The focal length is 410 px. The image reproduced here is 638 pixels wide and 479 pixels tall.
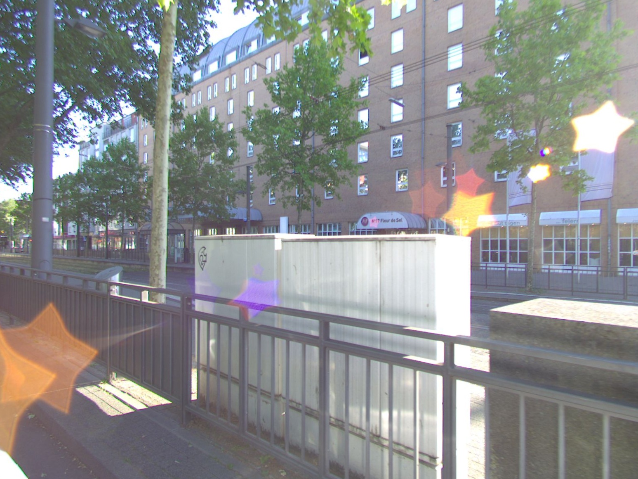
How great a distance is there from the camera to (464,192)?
96.0 ft

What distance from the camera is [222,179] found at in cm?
3203

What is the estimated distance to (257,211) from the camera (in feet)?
147

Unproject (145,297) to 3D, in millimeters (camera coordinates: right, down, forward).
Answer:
(-4630, 1500, 10886)

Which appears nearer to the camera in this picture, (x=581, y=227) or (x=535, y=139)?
(x=535, y=139)

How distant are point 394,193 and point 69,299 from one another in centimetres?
3013

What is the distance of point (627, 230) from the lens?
23.4 meters

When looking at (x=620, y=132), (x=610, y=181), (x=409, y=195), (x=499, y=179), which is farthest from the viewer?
(x=409, y=195)

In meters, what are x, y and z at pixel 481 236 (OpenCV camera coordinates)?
(11.28, -0.21, 28.68)

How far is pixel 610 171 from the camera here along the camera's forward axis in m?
19.5

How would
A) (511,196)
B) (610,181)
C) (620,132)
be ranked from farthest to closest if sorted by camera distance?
1. (511,196)
2. (610,181)
3. (620,132)

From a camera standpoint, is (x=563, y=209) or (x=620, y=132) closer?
(x=620, y=132)

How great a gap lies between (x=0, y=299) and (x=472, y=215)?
1073 inches

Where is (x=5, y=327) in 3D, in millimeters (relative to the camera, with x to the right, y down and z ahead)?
(-5208, 1422, 6755)

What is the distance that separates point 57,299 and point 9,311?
272 cm

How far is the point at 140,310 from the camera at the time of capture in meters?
9.12

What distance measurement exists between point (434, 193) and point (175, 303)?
24.5 meters

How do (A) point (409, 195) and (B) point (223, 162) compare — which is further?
(A) point (409, 195)

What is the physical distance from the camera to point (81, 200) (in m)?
53.8

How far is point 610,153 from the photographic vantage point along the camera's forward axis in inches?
771

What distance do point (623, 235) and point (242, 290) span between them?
21.7 meters

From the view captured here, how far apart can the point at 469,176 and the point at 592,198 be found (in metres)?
9.70

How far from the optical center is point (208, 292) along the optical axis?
14288mm
